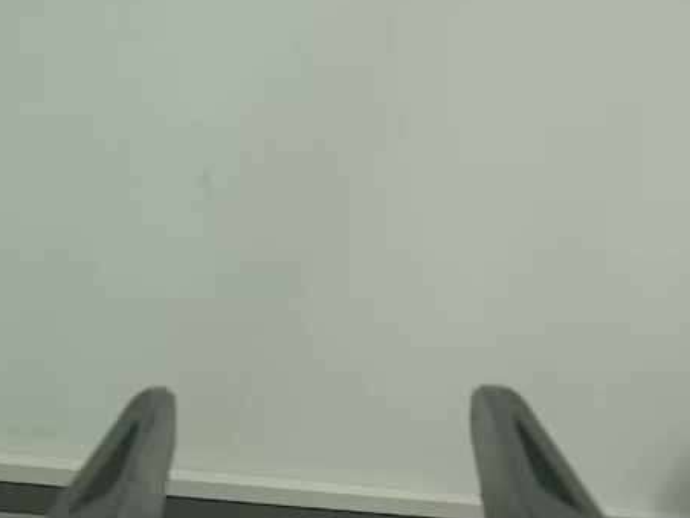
<question>What is the distance between the camera and the surface at (x=104, y=479)? No need to be exact.</question>
<answer>89 mm.</answer>
<question>What is the distance between the camera and the surface at (x=202, y=411)? No need to be exact.</question>
<answer>679 mm.</answer>
<question>What is the distance between the camera and the surface at (x=54, y=86)? No need to be exact.</question>
<answer>568 mm.</answer>
<question>What is the distance between the camera and the surface at (x=147, y=66)? No need to be exact.</question>
<answer>574 mm.</answer>
<question>What is the distance between the camera and the surface at (x=571, y=268)? No need to be exact.</question>
<answer>682 mm.</answer>
<question>What is the distance between the camera and the surface at (x=196, y=474)? No need to be exact.</question>
<answer>703 mm.</answer>
<question>Depth estimate for the surface at (x=625, y=156), please. No need to be exact.</question>
<answer>652 mm.</answer>
<question>Please give distance of the surface at (x=625, y=156) from the surface at (x=147, y=66). No need to be exact.</question>
<answer>392 mm.</answer>
